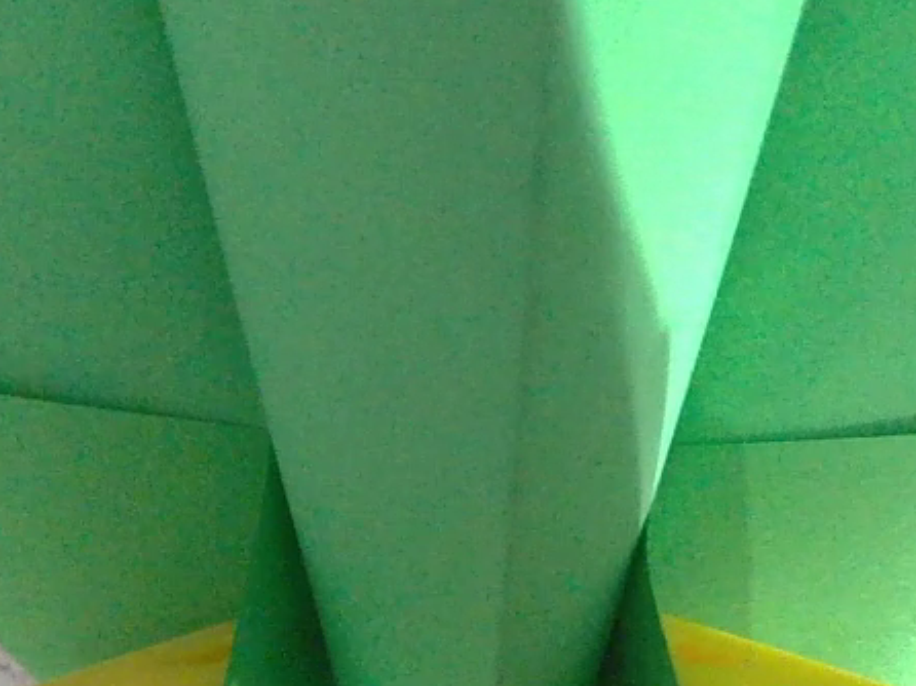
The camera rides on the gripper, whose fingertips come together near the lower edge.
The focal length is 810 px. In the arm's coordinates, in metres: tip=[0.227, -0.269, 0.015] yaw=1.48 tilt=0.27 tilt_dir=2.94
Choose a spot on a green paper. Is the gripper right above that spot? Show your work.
Green paper: pixel (89, 530)
Going straight down, the gripper lands at: (450, 659)
Gap right in the image ~ -0.037 m
Gap up in the image ~ 0.020 m
Image right, in the arm's axes = (cos(yaw), sin(yaw)) = (cos(1.48), sin(1.48)) = (0.091, 0.996)
Image up, in the arm's axes = (-sin(yaw), cos(yaw)) = (-0.996, 0.091)
Move = gap right * image right + gap up * image up = -0.037 * (0.091, 0.996) + 0.020 * (-0.996, 0.091) = (-0.023, -0.035) m
Goal = tip + move = (0.227, -0.269) + (-0.023, -0.035) = (0.204, -0.304) m
Distance to move = sqrt((-0.023)**2 + (-0.035)**2) = 0.042 m
Lined up (within 0.02 m)? 0.042 >= 0.02, so no
